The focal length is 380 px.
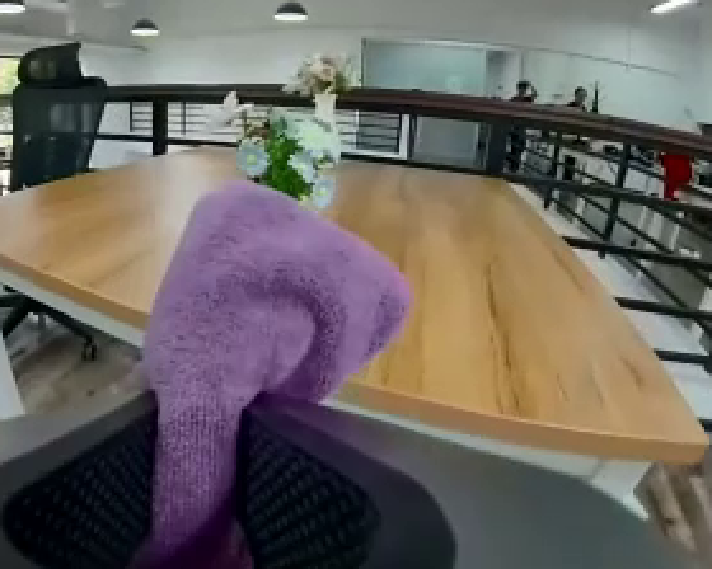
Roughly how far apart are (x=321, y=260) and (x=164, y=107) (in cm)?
161.4

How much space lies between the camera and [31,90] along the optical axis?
1.00 metres

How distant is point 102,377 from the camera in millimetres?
1154

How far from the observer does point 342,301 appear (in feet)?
0.37

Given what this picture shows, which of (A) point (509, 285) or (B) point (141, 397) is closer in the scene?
(B) point (141, 397)

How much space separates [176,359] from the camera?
0.305 ft

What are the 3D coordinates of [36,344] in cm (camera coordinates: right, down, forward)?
(-118.5, 29.7, 115.5)

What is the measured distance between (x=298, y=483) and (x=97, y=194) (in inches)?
28.56

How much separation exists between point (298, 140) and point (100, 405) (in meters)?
0.36

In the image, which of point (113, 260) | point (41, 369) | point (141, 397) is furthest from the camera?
point (41, 369)

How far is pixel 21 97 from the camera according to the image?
3.303 ft

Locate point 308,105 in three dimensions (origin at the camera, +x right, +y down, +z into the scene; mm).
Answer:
(-131, -602, 1224)

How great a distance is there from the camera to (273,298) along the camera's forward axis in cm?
10.4

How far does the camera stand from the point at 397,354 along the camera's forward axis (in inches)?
14.03

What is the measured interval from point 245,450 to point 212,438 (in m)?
0.01

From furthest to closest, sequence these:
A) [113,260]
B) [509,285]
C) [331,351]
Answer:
[509,285] > [113,260] > [331,351]

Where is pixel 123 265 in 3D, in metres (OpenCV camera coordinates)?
(-0.264, -0.014, 0.391)

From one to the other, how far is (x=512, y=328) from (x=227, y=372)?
1.249 ft

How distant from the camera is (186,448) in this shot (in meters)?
0.09

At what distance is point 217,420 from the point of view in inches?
3.71

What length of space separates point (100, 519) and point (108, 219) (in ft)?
1.82

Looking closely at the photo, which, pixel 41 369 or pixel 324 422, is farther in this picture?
pixel 41 369

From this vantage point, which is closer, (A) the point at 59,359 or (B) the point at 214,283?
(B) the point at 214,283
